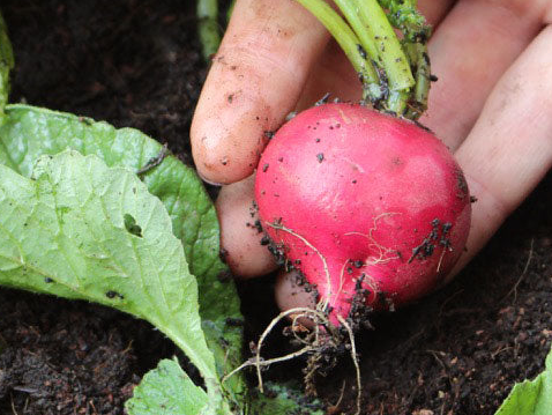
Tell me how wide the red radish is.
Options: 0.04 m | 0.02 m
0.04 m
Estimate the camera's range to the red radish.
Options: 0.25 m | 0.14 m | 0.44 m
0.25 m
